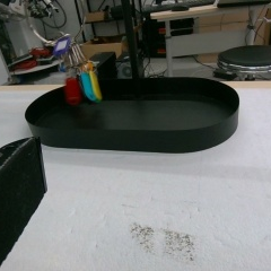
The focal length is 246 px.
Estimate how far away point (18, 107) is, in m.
0.446
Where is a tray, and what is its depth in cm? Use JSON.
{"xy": [138, 132], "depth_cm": 27.2}
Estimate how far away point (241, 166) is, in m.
0.245
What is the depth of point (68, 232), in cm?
20.4
